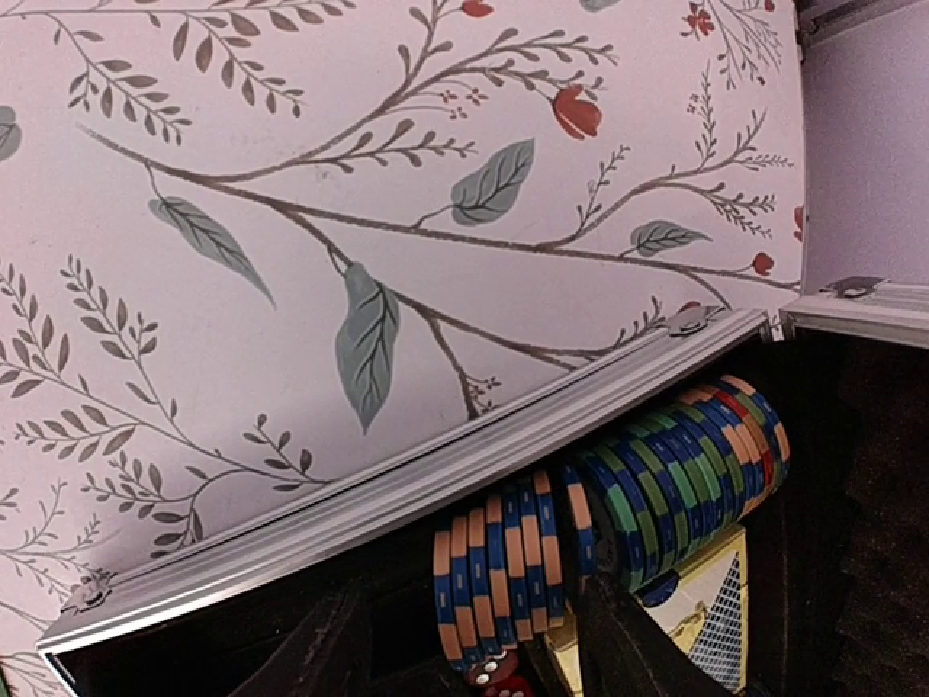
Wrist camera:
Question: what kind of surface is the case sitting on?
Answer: white floral-print surface

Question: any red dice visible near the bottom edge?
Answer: Yes, there's red dice with white pips at the bottom edge.

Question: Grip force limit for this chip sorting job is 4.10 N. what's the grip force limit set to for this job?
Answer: The grip force limit is 4.10 N.

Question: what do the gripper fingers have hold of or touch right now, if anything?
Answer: The dark fingers are right by the orange-and-blue chips, but I can't tell if they're actually touching any.

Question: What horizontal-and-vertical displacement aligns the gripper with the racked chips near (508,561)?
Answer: Translate 7 millimetres right and 11 millimetres up.

